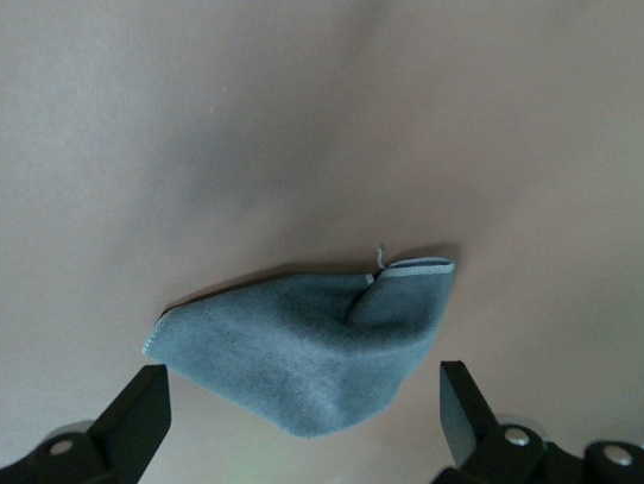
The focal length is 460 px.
(1) How far is the towel at (311, 347) from the end of the gripper fingers?
Solution: The gap is 14.9 centimetres.
